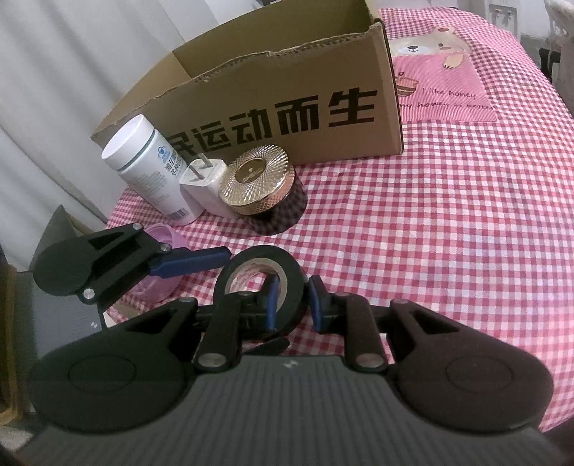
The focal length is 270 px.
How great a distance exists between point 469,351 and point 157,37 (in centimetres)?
162.7

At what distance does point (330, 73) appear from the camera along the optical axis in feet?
0.494

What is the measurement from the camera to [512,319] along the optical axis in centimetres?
11.3

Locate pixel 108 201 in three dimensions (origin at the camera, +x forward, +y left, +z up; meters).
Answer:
(1.022, 0.853, 0.096)

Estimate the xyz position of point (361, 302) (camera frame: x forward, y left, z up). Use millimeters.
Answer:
(95, -26, -30)

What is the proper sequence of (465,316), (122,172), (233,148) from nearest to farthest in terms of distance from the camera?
(465,316), (122,172), (233,148)

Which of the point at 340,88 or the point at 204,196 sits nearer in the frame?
the point at 340,88

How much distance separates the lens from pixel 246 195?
0.182 meters

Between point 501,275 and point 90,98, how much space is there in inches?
55.04

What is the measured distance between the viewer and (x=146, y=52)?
1027mm

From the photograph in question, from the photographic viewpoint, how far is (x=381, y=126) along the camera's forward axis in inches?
7.23

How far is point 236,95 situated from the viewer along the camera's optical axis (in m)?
0.175

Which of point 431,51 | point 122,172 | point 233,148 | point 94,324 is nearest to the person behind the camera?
point 94,324

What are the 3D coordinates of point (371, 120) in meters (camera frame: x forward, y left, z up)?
(0.181, -0.058, 0.074)

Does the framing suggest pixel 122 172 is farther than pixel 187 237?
No

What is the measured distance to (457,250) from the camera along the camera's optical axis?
0.152m

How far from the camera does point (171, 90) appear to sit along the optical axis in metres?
0.174

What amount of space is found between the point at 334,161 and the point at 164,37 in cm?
148.8

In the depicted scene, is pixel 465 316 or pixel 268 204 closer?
pixel 465 316

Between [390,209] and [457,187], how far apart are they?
2.27 inches

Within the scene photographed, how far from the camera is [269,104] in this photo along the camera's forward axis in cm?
18.0

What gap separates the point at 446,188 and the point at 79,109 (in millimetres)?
1317

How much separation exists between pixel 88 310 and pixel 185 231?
0.151 metres
